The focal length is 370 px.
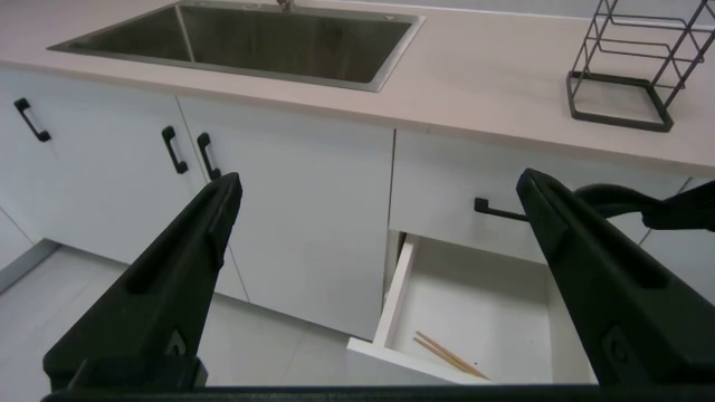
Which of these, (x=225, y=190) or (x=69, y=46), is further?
(x=69, y=46)

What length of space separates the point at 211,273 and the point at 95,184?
3.052ft

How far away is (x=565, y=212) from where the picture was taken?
0.10 meters

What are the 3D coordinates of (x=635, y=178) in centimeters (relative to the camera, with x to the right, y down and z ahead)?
(35.6, -3.6, 46.1)

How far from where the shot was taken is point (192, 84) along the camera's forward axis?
22.42 inches

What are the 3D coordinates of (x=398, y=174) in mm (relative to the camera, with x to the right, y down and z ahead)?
(66, -48, 567)

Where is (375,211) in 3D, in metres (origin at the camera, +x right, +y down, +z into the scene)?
(0.035, 0.010, 0.632)

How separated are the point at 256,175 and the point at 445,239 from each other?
0.35 m

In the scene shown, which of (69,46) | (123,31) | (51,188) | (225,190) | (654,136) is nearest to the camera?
(225,190)

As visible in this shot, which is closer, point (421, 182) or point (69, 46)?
point (421, 182)

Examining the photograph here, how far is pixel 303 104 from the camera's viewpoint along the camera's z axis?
0.52m

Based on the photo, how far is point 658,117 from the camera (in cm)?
48.5

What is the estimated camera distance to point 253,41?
93.5 cm

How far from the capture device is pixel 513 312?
28.38 inches

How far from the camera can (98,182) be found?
32.74 inches

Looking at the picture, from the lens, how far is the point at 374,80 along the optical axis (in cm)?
57.8

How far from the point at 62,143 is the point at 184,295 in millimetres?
928

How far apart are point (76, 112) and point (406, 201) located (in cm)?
65.2

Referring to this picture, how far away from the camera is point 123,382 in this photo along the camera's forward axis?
0.07 m

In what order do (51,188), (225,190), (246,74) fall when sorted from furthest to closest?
(51,188) → (246,74) → (225,190)

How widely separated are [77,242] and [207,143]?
73.8cm

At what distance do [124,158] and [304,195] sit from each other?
399 mm

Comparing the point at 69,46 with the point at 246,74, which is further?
the point at 69,46
